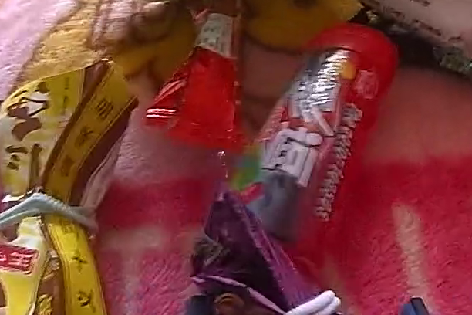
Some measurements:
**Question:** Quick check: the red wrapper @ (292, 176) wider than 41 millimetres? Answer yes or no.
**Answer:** no

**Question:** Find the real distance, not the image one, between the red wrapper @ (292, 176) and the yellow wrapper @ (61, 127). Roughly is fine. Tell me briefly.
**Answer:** About 81 millimetres, straight-line.

